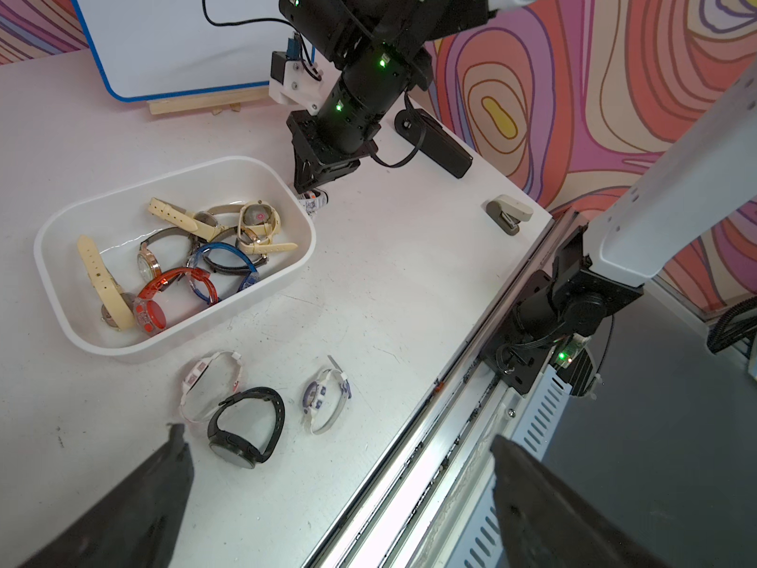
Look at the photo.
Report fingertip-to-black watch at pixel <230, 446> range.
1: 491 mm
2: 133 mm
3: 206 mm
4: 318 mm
3
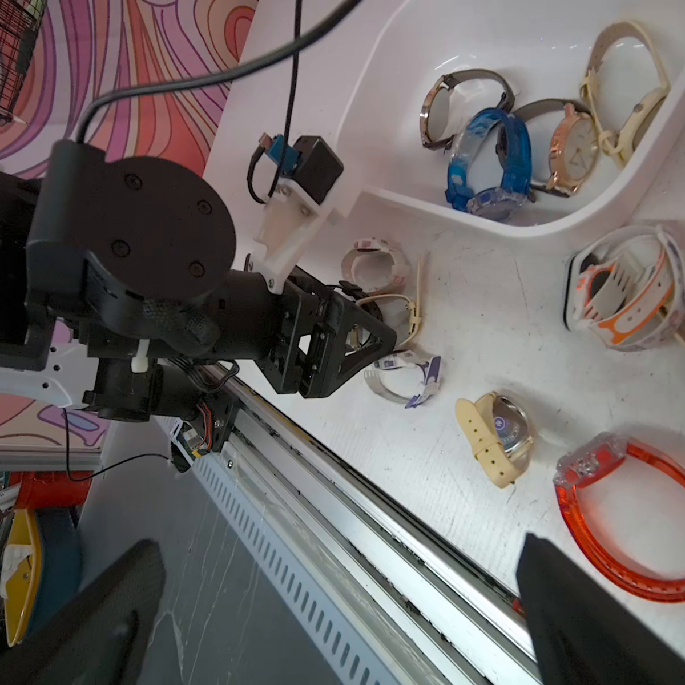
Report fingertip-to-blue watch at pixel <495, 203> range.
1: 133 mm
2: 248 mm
2
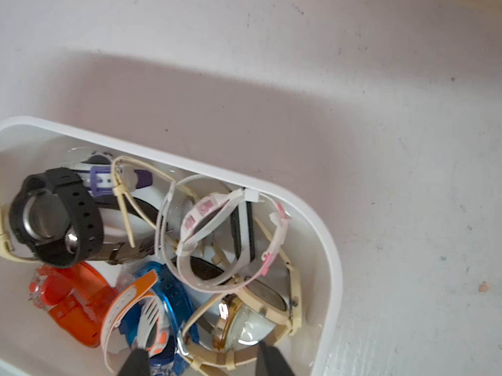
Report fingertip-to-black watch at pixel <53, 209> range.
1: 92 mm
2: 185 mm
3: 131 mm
2
